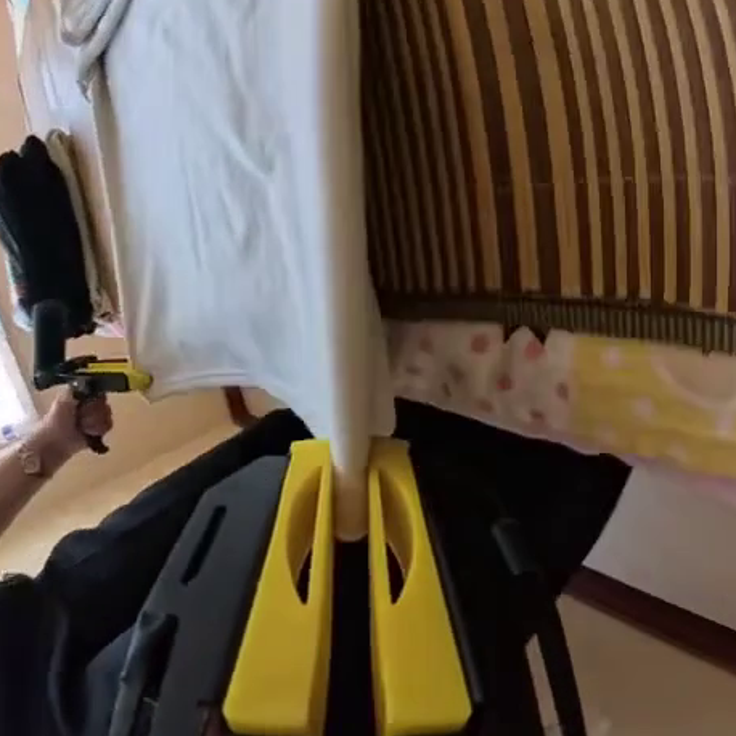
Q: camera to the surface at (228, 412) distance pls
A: ~228cm.
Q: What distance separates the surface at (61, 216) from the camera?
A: ~77cm.
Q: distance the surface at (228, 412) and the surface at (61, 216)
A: ~162cm.
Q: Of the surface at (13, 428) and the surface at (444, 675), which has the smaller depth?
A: The surface at (444, 675).
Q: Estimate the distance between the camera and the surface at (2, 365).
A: ~171cm.
